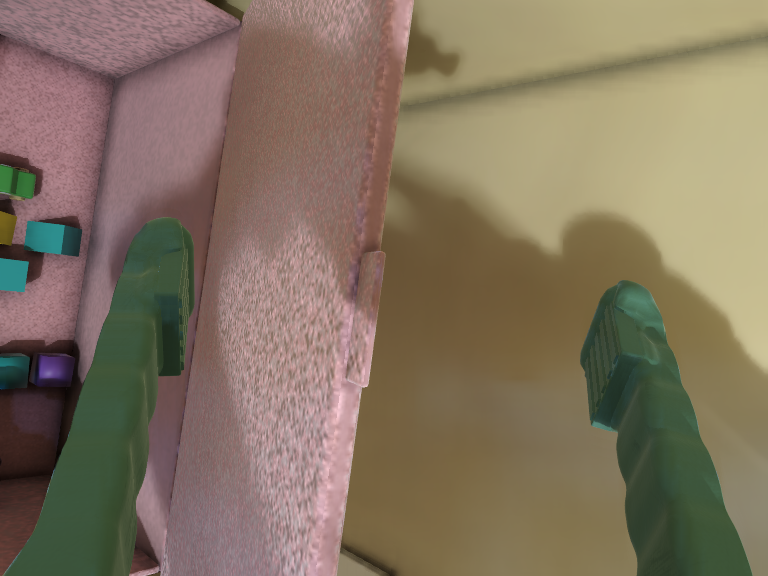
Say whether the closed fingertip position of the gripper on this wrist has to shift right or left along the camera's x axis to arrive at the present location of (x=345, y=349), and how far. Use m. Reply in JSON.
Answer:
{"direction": "left", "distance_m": 0.022}

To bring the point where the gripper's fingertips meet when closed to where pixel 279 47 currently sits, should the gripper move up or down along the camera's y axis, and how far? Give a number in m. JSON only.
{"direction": "up", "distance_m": 0.189}

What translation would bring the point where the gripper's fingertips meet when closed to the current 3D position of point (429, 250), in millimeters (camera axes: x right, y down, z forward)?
(64, -58, 645)

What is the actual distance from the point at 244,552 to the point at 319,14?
33.7cm

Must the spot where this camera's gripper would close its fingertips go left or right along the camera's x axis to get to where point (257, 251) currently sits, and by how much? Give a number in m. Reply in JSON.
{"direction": "left", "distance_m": 0.096}

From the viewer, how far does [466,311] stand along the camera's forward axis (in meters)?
0.766

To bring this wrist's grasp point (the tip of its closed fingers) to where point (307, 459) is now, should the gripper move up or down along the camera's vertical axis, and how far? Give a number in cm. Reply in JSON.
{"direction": "down", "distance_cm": 8.2}

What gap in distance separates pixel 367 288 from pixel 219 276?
0.302m

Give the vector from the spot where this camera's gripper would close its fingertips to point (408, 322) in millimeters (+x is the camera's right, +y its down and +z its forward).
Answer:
(33, 50, 655)

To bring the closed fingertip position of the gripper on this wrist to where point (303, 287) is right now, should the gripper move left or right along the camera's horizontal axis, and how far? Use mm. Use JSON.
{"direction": "left", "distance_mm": 49}

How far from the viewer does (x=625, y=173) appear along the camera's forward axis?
2.115ft

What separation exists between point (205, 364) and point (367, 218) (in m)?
0.318

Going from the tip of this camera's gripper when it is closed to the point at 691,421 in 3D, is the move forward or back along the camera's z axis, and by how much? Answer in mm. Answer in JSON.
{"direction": "back", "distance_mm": 56}

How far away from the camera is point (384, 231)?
0.886 metres

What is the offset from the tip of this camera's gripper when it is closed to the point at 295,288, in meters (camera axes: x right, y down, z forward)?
(-0.055, -0.002, 0.142)

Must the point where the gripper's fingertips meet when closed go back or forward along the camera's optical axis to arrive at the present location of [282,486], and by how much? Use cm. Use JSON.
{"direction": "forward", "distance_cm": 11.7}

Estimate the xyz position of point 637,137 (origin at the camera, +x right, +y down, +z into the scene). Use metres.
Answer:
(0.294, -0.174, 0.641)

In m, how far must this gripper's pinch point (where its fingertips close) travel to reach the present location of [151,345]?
0.079

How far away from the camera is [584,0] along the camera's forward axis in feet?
1.796

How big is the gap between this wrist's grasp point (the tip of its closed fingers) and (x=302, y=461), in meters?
0.136
